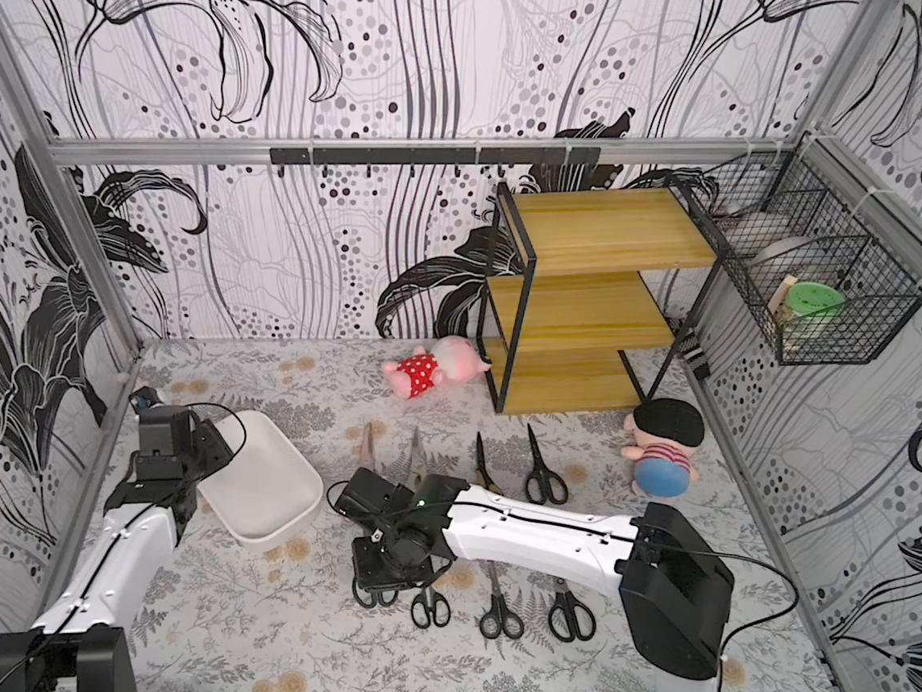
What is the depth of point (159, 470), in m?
0.673
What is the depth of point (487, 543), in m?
0.571
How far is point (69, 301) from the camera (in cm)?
104.8
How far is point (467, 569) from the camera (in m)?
0.919
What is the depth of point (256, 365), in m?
1.200
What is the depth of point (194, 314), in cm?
122.0
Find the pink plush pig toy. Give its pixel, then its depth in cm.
(454, 358), 111.8 cm
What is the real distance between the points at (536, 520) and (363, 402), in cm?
62.9
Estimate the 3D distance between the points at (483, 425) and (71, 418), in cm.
74.7
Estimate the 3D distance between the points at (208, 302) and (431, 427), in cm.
51.8
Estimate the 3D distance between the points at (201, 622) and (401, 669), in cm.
30.3
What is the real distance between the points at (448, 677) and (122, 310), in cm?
91.2
